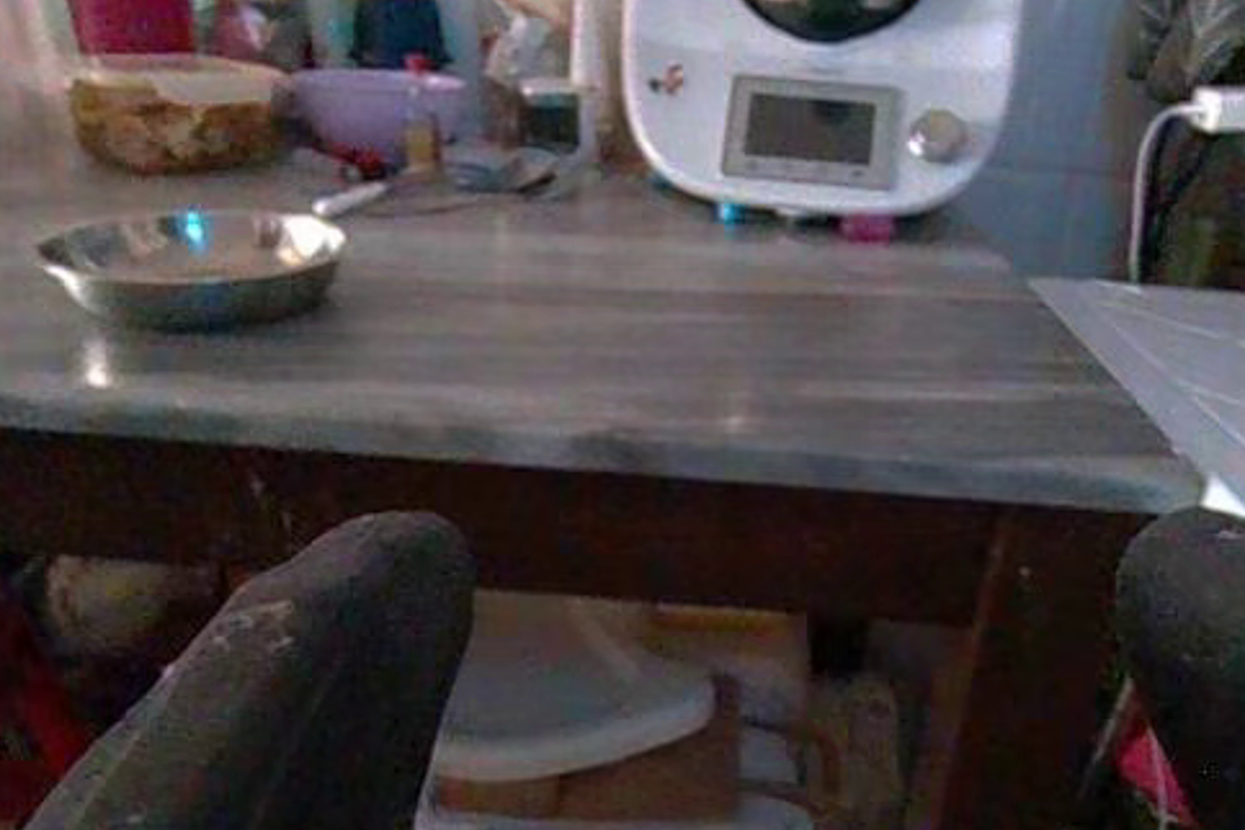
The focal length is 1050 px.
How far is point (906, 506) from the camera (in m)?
0.41
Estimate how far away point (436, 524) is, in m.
0.10
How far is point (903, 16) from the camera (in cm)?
72.9
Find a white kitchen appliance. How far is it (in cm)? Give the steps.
Position in the image: (826, 52)
Edges: (622, 59), (1016, 59)
Size in the image = 1016 − 622 = 394 px
Physical size ≈ 27.2 cm
Distance = focal length × physical size ÷ size in the image = 1050 × 27.2 ÷ 394 = 72.5 cm
